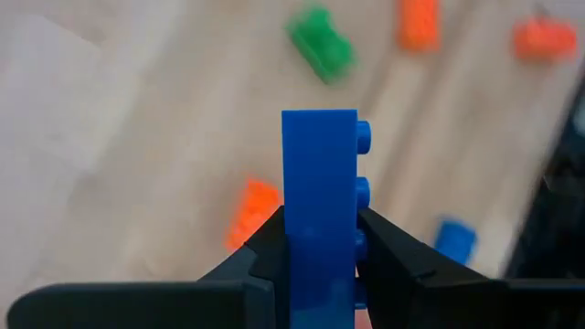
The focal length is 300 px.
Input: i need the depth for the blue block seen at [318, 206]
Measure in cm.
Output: 8.1 centimetres.
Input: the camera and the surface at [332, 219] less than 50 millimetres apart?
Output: No.
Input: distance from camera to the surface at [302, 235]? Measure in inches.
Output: 3.2 inches.
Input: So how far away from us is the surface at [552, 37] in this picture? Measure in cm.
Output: 32.0 centimetres.
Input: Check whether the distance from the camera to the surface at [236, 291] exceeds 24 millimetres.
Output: Yes.
